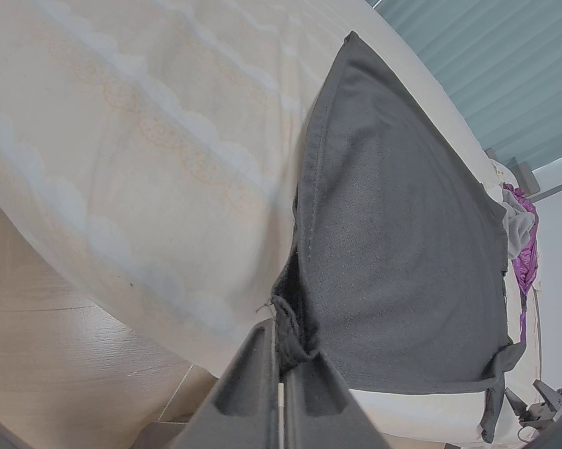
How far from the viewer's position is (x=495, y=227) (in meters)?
0.449

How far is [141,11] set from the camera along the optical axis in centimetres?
11.5

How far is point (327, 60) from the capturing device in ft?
0.786

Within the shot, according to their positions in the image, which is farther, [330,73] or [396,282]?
[330,73]

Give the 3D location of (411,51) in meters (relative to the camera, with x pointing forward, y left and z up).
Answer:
(0.855, -0.634, 0.822)

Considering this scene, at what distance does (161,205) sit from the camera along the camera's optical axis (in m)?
0.101

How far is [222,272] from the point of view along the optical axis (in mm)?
110

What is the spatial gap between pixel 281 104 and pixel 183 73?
75mm

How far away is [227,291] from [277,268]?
0.030m

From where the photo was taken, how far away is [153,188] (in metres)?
0.101

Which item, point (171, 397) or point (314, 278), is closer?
point (314, 278)

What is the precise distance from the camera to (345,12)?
42.3 centimetres

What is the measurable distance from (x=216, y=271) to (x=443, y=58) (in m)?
1.805

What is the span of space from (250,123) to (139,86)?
71 millimetres

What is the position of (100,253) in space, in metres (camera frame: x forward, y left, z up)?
(0.090, 0.082, -0.014)

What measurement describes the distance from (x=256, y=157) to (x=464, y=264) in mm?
330

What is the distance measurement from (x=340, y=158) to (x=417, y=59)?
3.895 ft

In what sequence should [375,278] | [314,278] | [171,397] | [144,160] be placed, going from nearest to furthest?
1. [144,160]
2. [314,278]
3. [375,278]
4. [171,397]

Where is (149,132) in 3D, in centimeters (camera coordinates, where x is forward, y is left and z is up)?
(10.4, 6.7, 4.6)

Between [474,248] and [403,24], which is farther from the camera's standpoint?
[403,24]

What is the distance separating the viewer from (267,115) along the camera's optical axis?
152 mm

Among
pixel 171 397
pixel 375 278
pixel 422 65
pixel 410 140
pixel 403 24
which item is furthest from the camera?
pixel 403 24

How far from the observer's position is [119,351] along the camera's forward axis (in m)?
0.375
